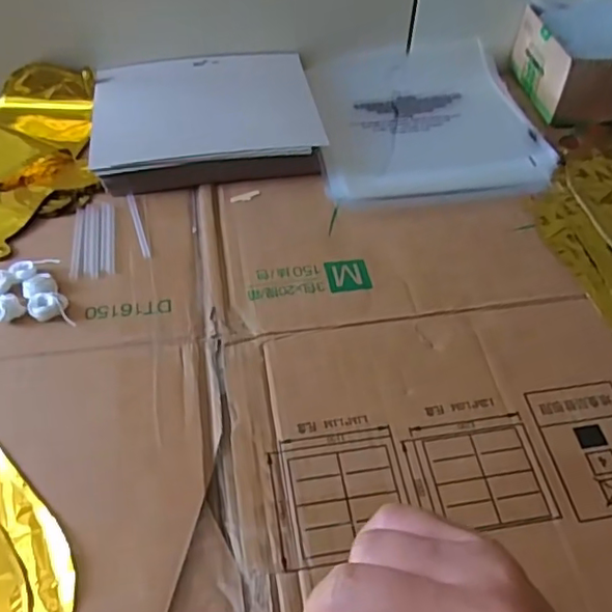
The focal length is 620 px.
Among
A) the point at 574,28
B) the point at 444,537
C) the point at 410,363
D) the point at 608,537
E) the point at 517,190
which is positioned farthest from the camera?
the point at 574,28

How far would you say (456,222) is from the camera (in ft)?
1.757

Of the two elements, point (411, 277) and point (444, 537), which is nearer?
point (444, 537)

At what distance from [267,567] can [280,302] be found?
19.6 centimetres

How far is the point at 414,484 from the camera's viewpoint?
388 mm

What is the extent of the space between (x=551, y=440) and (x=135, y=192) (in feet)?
1.306

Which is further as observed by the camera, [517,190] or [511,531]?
[517,190]

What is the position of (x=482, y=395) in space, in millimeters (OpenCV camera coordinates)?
(123, 62, 429)

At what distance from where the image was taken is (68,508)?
0.369m

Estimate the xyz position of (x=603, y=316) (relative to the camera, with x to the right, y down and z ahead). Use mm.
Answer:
(229, 8, 475)

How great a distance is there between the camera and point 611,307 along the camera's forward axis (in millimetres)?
480

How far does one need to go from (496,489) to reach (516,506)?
0.015 metres

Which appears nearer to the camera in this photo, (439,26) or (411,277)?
(411,277)

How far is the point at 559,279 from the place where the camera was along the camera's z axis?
0.498 metres

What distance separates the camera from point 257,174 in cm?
57.4

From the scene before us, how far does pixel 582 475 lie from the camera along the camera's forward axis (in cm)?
39.4

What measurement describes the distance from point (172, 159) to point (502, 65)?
408 mm

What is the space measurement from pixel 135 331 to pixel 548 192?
38.8cm

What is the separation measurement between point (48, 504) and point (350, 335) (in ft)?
0.747

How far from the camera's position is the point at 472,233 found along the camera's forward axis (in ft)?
1.728

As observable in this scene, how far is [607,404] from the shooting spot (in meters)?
0.427

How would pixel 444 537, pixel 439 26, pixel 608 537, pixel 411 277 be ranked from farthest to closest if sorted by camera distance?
1. pixel 439 26
2. pixel 411 277
3. pixel 608 537
4. pixel 444 537

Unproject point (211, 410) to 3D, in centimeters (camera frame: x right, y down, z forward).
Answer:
(-6.4, 7.1, 41.8)
